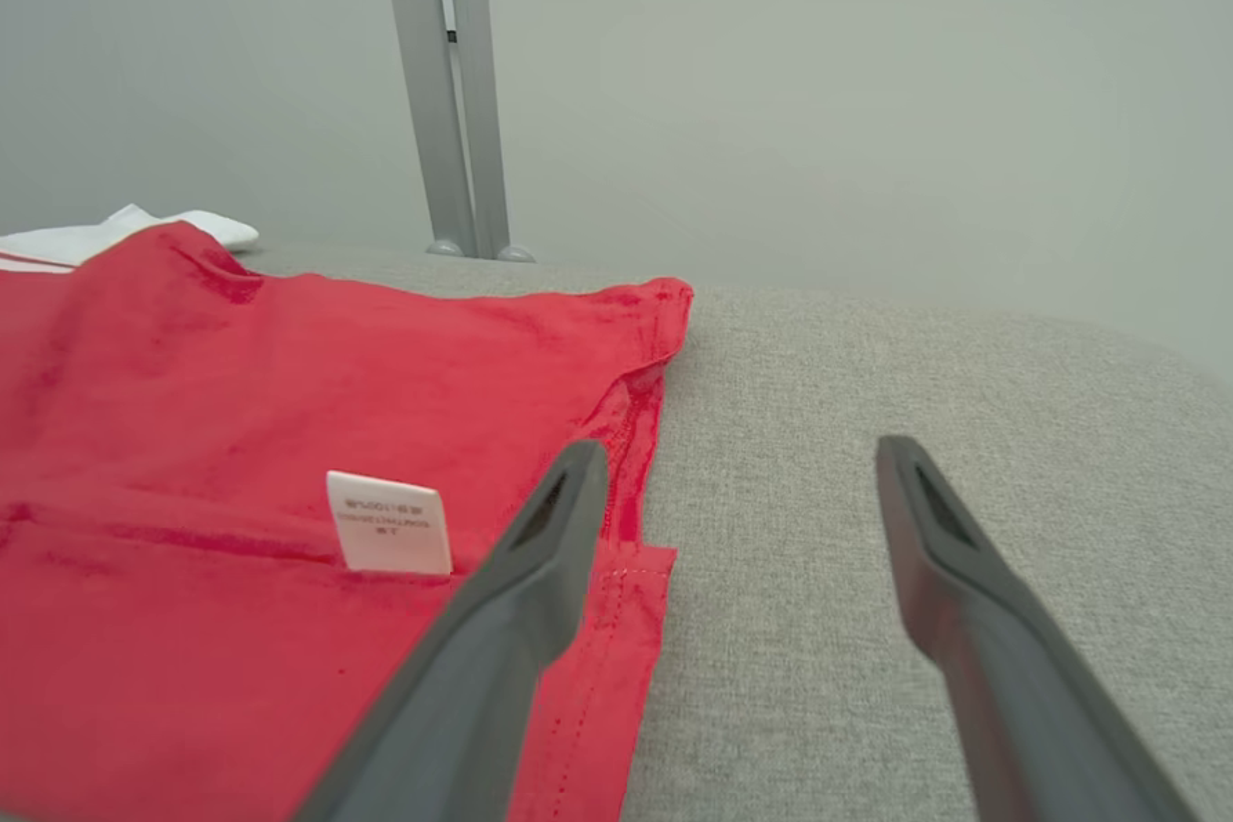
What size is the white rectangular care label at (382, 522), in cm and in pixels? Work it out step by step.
Actual size: about 2.7 cm
Edge pixels: (336, 520), (445, 527)
Apparent size = sqrt((445 - 336)^2 + (527 - 520)^2) = 109 px
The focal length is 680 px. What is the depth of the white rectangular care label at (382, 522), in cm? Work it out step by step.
Depth = focal length * actual size / apparent size = 680 * 2.7 / 109 = 16.8 cm
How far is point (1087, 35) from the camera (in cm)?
55.4
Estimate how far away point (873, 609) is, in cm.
20.6
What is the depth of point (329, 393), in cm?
24.2
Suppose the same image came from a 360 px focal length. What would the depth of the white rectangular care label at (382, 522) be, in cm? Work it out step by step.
Depth = focal length * actual size / apparent size = 360 * 2.7 / 109 = 8.9 cm
